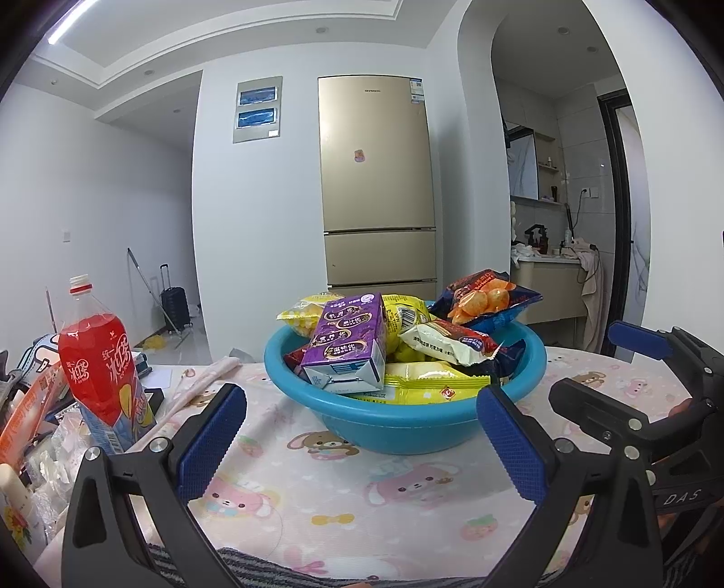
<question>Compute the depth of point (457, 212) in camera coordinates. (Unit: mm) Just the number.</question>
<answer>1557</answer>
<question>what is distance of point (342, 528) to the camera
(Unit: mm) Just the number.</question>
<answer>175</answer>
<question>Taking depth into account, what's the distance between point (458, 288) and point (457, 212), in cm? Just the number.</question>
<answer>139.5</answer>
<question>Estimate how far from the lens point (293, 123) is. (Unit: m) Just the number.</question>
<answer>1.522</answer>
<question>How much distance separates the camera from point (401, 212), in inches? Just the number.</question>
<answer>48.9</answer>
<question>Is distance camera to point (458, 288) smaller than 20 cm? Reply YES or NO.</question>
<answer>NO.</answer>
